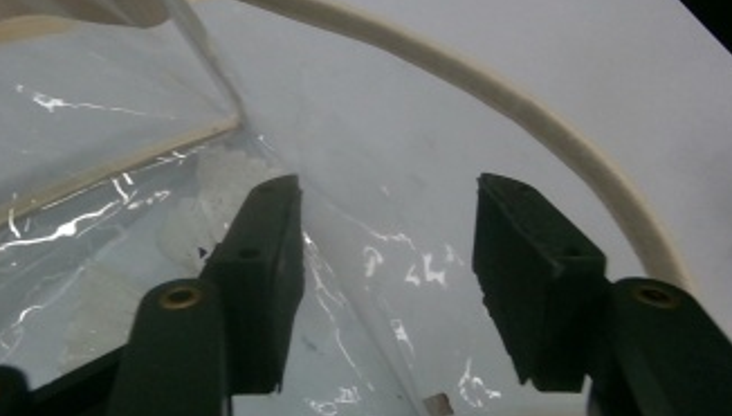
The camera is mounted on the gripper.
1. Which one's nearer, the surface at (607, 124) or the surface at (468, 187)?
surface at (468, 187)
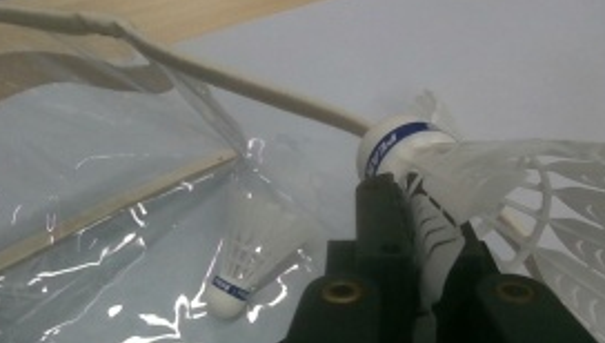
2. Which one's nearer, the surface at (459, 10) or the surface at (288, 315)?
surface at (288, 315)
